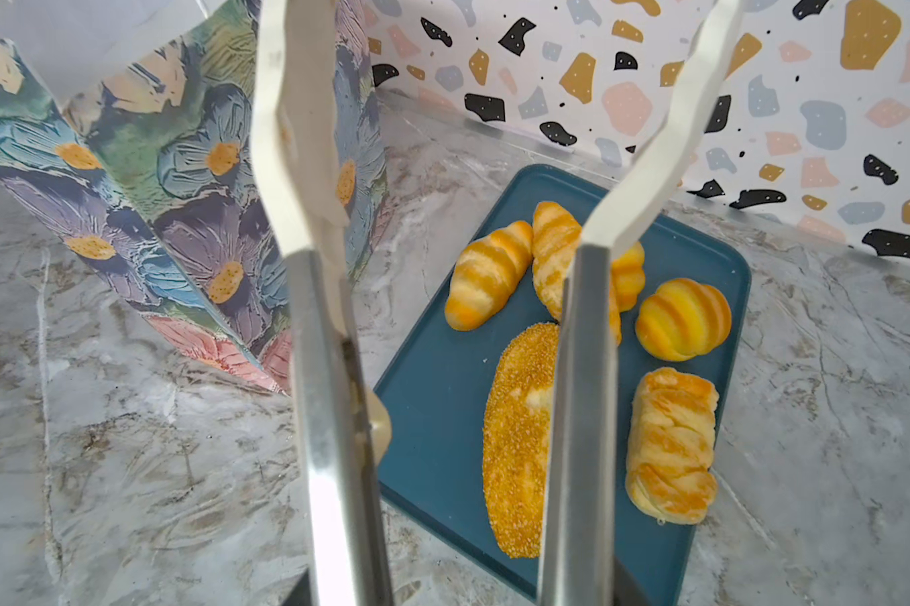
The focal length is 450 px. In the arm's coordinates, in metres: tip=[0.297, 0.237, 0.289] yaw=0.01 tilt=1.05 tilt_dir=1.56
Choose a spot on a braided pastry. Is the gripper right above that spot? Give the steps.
Braided pastry: pixel (670, 444)
Going straight down, the gripper lands at: (450, 598)
Error right in the picture ≈ 0.164 m
Error up in the picture ≈ 0.089 m
Picture right, in the arm's axes = (cos(yaw), sin(yaw)) = (cos(0.01), sin(0.01)) = (1.000, 0.010)
Picture up, in the arm's axes = (-sin(yaw), cos(yaw)) = (-0.010, 1.000)
Move = error right * picture right + error up * picture up = 0.164 * (1.000, 0.010) + 0.089 * (-0.010, 1.000) = (0.163, 0.091) m
Target = tip + move = (0.297, 0.237) + (0.163, 0.091) = (0.460, 0.328) m
Distance to move = sqrt(0.163^2 + 0.091^2) = 0.187 m
Lined up (within 0.02 m)? 0.187 >= 0.02, so no
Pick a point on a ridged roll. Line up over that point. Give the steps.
Ridged roll: pixel (683, 318)
Going straight down, the gripper lands at: (450, 598)
Error right in the picture ≈ 0.202 m
Error up in the picture ≈ 0.192 m
Picture right, in the arm's axes = (cos(yaw), sin(yaw)) = (cos(0.01), sin(0.01)) = (1.000, 0.010)
Picture up, in the arm's axes = (-sin(yaw), cos(yaw)) = (-0.010, 1.000)
Move = error right * picture right + error up * picture up = 0.202 * (1.000, 0.010) + 0.192 * (-0.010, 1.000) = (0.200, 0.194) m
Target = tip + move = (0.297, 0.237) + (0.200, 0.194) = (0.497, 0.431) m
Distance to move = sqrt(0.200^2 + 0.194^2) = 0.279 m
Already lined up (within 0.02 m)? 0.279 >= 0.02, so no
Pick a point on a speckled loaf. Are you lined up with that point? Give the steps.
Speckled loaf: pixel (517, 437)
Going straight down, the gripper lands at: (450, 598)
Error right in the picture ≈ 0.047 m
Error up in the picture ≈ 0.091 m
Picture right, in the arm's axes = (cos(yaw), sin(yaw)) = (cos(0.01), sin(0.01)) = (1.000, 0.010)
Picture up, in the arm's axes = (-sin(yaw), cos(yaw)) = (-0.010, 1.000)
Move = error right * picture right + error up * picture up = 0.047 * (1.000, 0.010) + 0.091 * (-0.010, 1.000) = (0.046, 0.091) m
Target = tip + move = (0.297, 0.237) + (0.046, 0.091) = (0.343, 0.328) m
Distance to move = sqrt(0.046^2 + 0.091^2) = 0.102 m
Lined up (within 0.02 m)? 0.102 >= 0.02, so no
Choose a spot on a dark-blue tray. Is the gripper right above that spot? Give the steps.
Dark-blue tray: pixel (436, 388)
Going straight down, the gripper lands at: (450, 598)
Error right in the picture ≈ -0.013 m
Error up in the picture ≈ 0.146 m
Picture right, in the arm's axes = (cos(yaw), sin(yaw)) = (cos(0.01), sin(0.01)) = (1.000, 0.010)
Picture up, in the arm's axes = (-sin(yaw), cos(yaw)) = (-0.010, 1.000)
Move = error right * picture right + error up * picture up = -0.013 * (1.000, 0.010) + 0.146 * (-0.010, 1.000) = (-0.014, 0.146) m
Target = tip + move = (0.297, 0.237) + (-0.014, 0.146) = (0.283, 0.383) m
Distance to move = sqrt((-0.014)^2 + 0.146^2) = 0.147 m
Lined up (within 0.02 m)? 0.147 >= 0.02, so no
